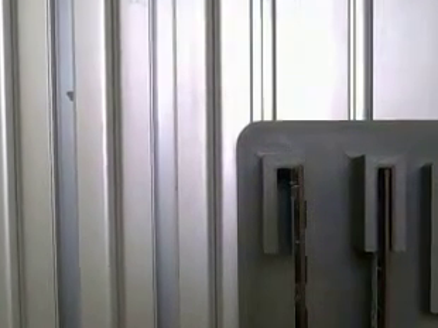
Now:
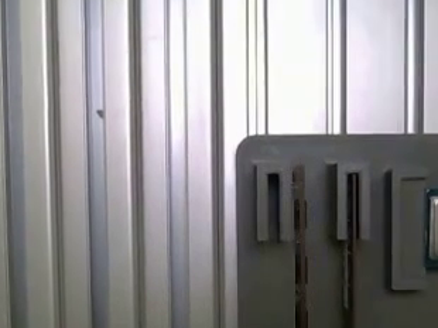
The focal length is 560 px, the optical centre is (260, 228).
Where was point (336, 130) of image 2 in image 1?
[360, 115]
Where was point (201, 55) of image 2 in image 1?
[194, 22]
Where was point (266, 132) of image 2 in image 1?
[274, 117]
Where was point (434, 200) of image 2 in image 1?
out of view
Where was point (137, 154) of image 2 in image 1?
[115, 144]
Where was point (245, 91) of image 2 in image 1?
[248, 66]
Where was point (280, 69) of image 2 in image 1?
[291, 40]
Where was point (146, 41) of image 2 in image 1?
[126, 5]
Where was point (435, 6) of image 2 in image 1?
out of view
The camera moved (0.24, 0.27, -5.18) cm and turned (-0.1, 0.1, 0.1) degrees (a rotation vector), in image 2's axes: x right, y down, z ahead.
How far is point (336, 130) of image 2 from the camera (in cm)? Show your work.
Match in image 1: (360, 115)
Lens distortion: small
Corrected for the turn = (360, 115) rotated by (0.1, -0.1, -0.1) degrees = (359, 114)
Disparity in x = 359 - 336 = 23 px
Pixels from centre = 359 - 260 = 99 px
Depth = (focal length * move right - pixels from centre * move ahead) / disparity = (560 * 0.24 - 99 * (-5.18)) / 23 = (134.4 - (-512.82)) / 23 = 647.22 / 23 = 28.1 cm
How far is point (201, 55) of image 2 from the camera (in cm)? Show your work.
Match in image 1: (194, 22)
Lens distortion: small
Corrected for the turn = (194, 22) rotated by (0.1, -0.1, -0.1) degrees = (193, 21)
Disparity in y = 21 - 55 = -34 px
Pixels from centre = 21 - 228 = -207 px
Depth = (focal length * move down - pixels from centre * move ahead) / disparity = (560 * 0.27 - (-207) * (-5.18)) / (-34) = (151.2 - 1072.26) / (-34) = -921.06 / (-34) = 27.1 cm
